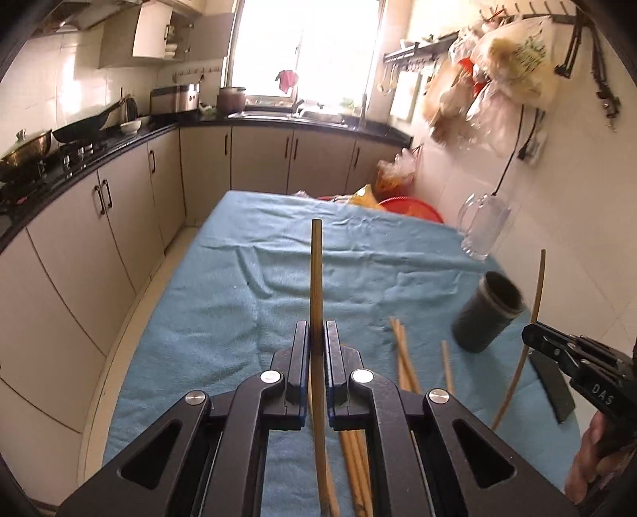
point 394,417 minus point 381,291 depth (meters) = -0.31
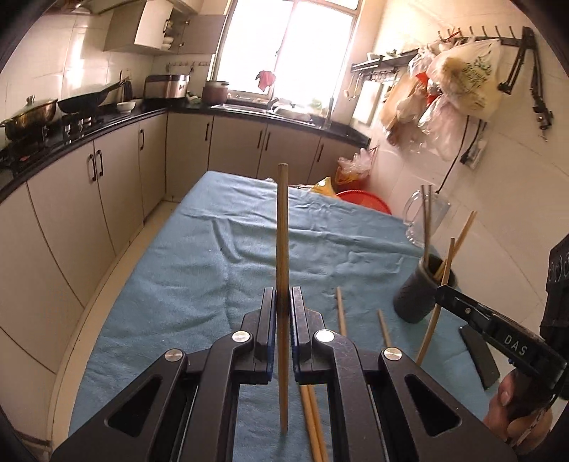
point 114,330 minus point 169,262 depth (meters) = -0.11
